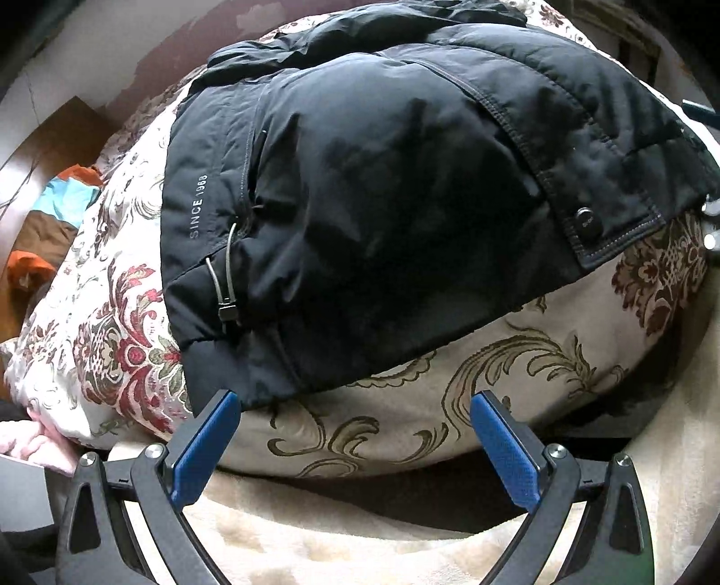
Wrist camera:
Q1. From the camera's point of view, is the surface at (369, 461) or the black padded jacket at (368, 189) farther away?
A1. the surface at (369, 461)

Q2. Tell me how far into the scene the round black snap button at (584, 223) sits, measured from the camera. Give it in millimeters.
A2. 78 mm

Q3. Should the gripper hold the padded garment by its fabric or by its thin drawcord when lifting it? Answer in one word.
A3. Fabric

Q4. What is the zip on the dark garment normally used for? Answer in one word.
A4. Fastening

Q5. How far from the camera would you say the surface at (346, 393) is? Give it in millimeters.
A5. 144 mm

Q6. What's the straight distance from the surface at (346, 393) over to the toggle at (228, 312)? Give it in millimeters.
A6. 74 mm

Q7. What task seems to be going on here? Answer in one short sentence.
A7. A piece of clothing is being folded or laid out on a patterned fabric surface.

